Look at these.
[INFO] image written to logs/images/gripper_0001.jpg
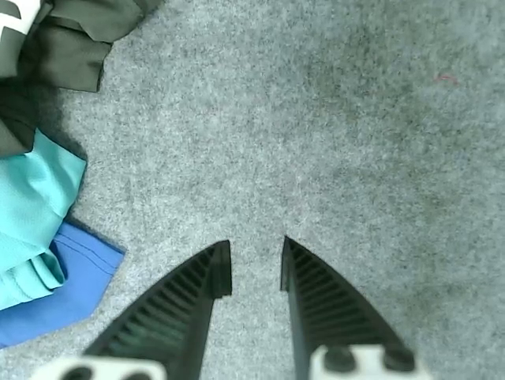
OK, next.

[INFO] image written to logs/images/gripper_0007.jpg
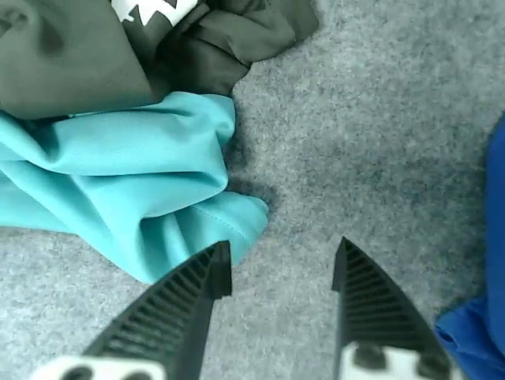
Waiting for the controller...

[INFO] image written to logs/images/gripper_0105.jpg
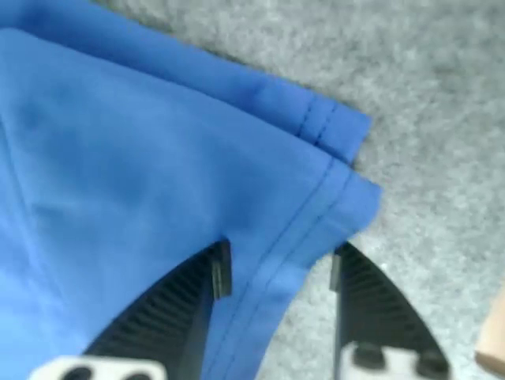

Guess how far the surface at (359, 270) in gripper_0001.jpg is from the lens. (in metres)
0.240 metres

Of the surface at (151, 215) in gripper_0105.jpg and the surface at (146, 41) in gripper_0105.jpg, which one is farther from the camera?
The surface at (151, 215) in gripper_0105.jpg

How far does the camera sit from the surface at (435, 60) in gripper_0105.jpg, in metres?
0.096 metres

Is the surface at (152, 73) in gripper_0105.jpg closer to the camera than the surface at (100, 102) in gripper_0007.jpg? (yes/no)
Yes

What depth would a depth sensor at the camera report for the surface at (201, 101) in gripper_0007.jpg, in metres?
0.184 metres

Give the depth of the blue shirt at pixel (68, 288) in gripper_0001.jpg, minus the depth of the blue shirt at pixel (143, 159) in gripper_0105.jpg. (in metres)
0.140 metres

